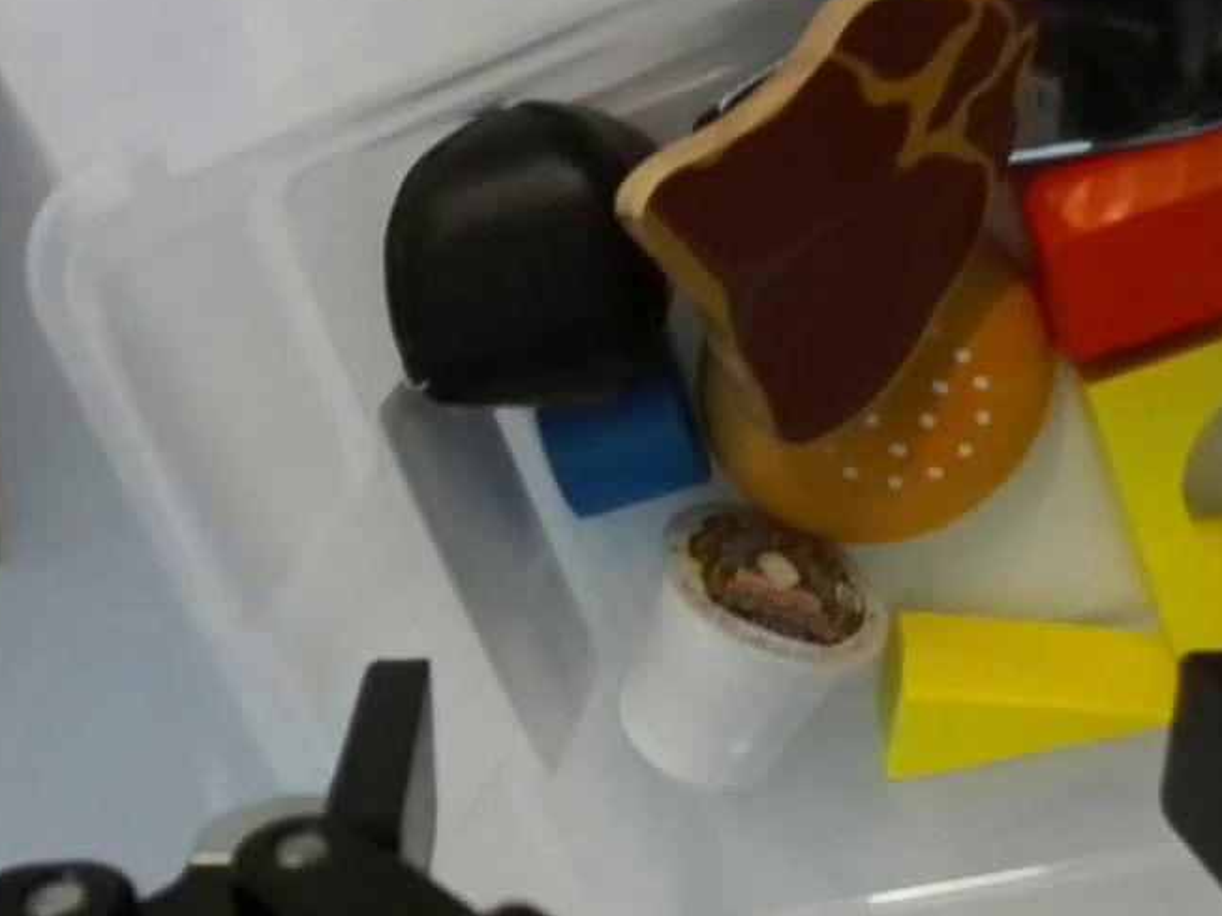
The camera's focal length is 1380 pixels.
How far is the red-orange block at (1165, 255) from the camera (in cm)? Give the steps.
Real span ≈ 3.5 cm
Edge pixels: (1142, 147), (1182, 336)
Span in the image = √((1182 - 1142)² + (336 - 147)²) = 193 px
Distance from the camera = focal length · real span / span in the image = 1380 · 3.5 / 193 = 25.0 cm
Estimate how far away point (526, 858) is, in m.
0.376
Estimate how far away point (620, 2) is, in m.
0.266
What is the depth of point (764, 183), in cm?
23.2
